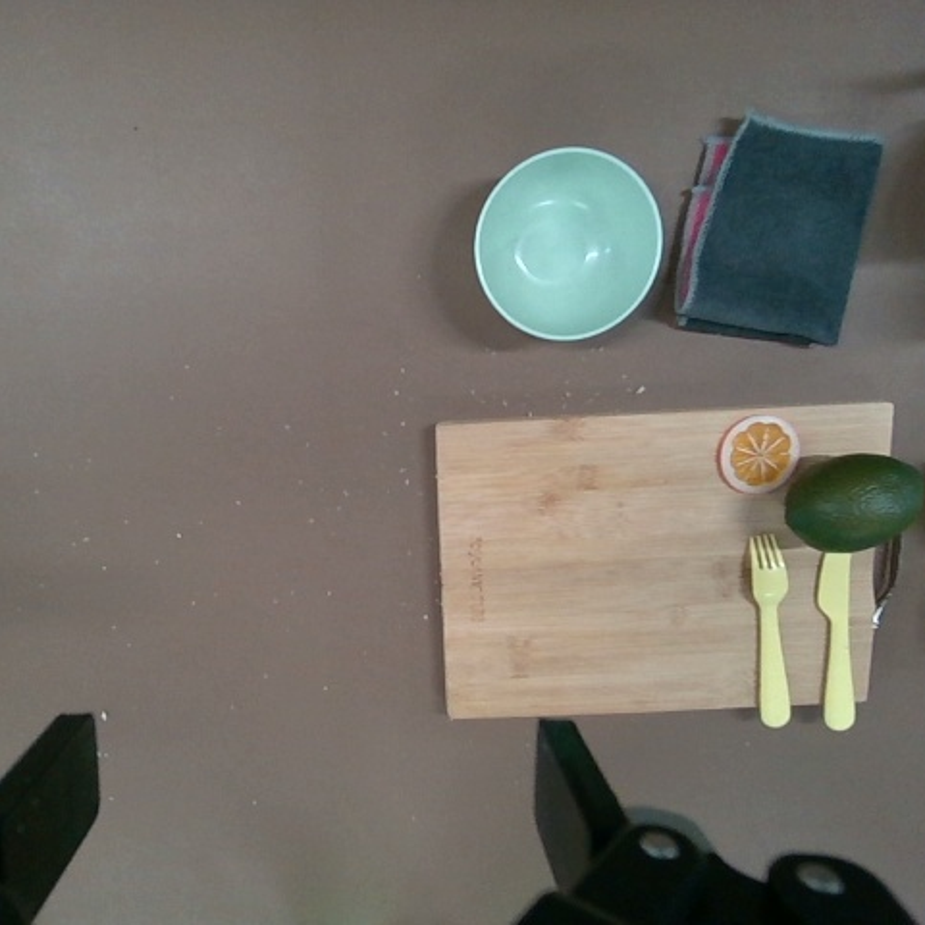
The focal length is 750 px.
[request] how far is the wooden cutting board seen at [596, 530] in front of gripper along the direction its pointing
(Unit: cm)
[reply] 38.7
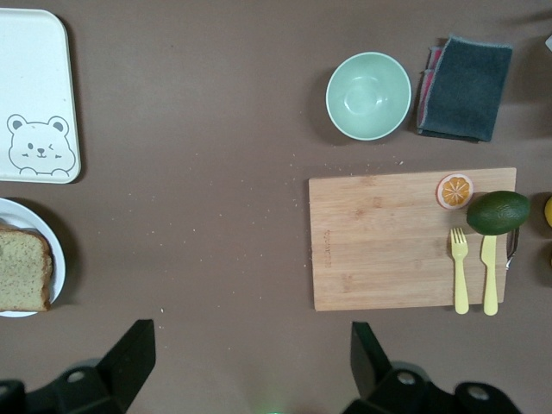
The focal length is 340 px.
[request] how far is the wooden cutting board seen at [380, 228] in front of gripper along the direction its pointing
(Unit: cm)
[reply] 38.6
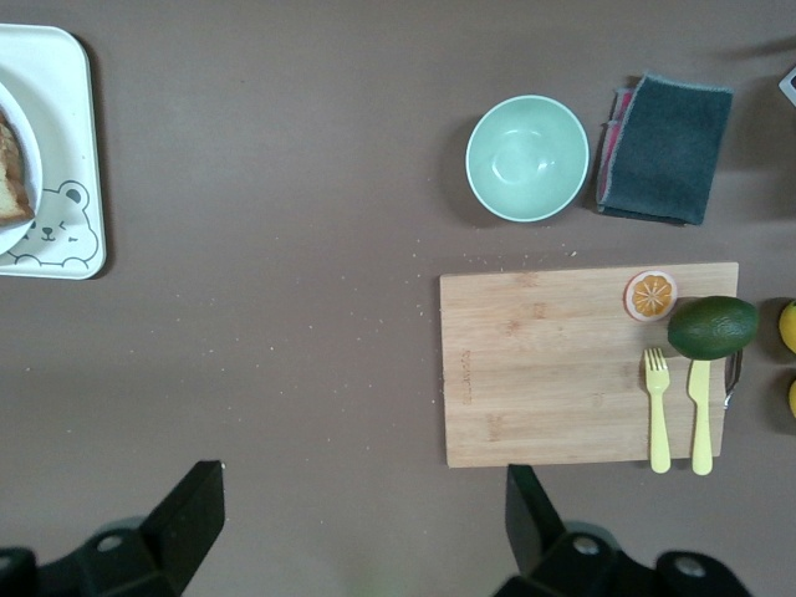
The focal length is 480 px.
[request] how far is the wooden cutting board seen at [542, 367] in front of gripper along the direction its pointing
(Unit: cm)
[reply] 38.3
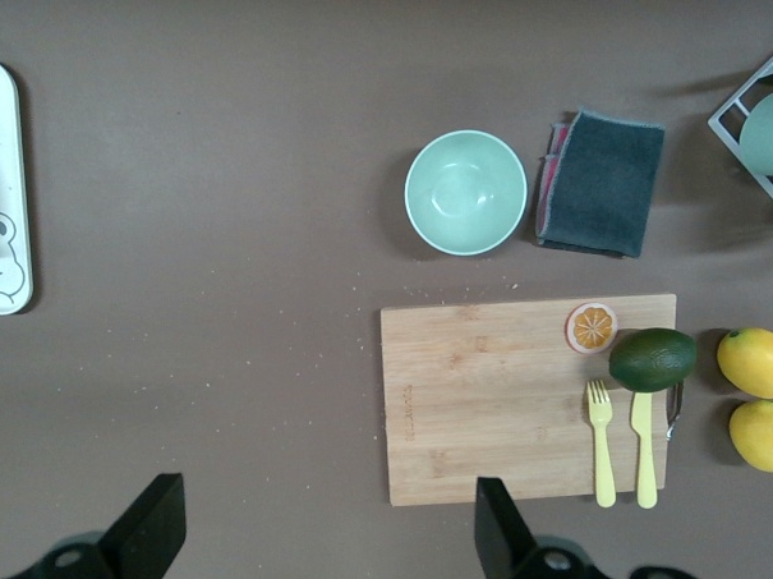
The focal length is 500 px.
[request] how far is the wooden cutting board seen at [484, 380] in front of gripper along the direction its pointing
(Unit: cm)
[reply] 38.5
